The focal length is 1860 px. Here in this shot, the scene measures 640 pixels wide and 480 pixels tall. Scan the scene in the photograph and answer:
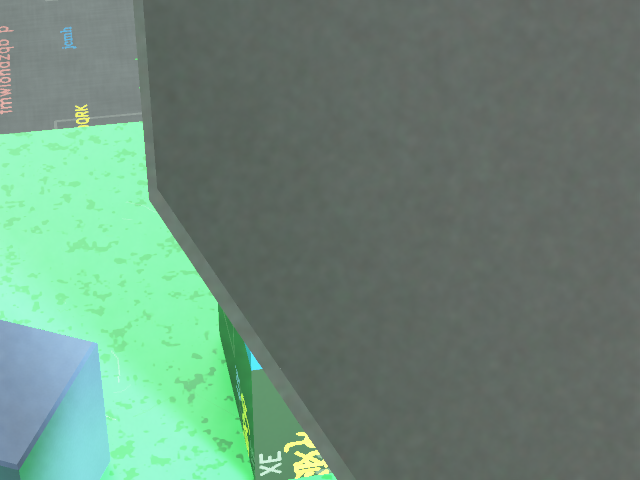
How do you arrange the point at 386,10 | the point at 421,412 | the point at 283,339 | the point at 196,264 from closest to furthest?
the point at 386,10 < the point at 421,412 < the point at 283,339 < the point at 196,264

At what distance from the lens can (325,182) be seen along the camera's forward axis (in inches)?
15.51

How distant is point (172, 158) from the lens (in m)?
0.493

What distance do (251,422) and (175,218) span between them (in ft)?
0.336

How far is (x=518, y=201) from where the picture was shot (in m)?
0.313

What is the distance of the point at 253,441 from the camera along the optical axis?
589mm

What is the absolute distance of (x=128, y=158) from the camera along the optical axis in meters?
0.732

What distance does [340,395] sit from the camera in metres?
0.426

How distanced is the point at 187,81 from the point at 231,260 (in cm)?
4.7

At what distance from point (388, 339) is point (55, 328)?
0.291 metres

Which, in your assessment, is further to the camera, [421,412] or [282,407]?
[282,407]

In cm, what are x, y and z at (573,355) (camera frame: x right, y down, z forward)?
(4.2, 1.9, 31.1)

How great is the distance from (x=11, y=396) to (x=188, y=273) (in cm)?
13.7

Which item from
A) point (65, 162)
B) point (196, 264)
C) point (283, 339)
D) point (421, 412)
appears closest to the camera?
point (421, 412)

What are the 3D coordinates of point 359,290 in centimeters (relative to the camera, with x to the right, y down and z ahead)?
(0.8, 1.1, 39.5)

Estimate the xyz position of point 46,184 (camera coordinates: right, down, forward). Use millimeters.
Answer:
(-106, -21, 719)

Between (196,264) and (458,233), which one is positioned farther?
(196,264)

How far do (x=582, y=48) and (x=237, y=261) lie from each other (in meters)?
0.202

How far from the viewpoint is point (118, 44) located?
2.386 metres

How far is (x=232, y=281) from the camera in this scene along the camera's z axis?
47.7 cm

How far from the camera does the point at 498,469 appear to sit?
35.5cm

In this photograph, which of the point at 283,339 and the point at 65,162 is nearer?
the point at 283,339

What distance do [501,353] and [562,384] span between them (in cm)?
2.1
